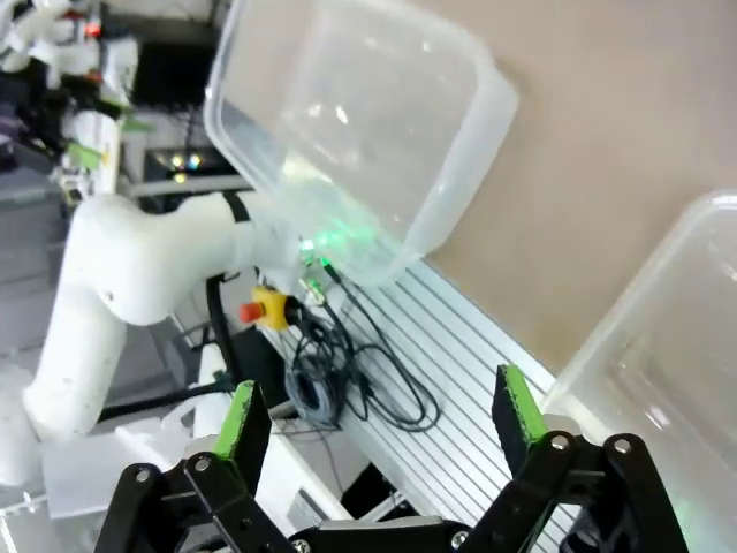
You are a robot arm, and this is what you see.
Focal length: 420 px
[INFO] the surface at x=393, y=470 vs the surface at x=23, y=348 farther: The surface at x=23, y=348
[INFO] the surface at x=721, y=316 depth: 9.1 inches
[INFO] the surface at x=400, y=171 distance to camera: 16.1 inches
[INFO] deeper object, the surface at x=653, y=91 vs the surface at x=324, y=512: The surface at x=324, y=512
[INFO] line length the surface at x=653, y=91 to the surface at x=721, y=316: 6.8 inches
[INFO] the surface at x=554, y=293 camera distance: 12.9 inches
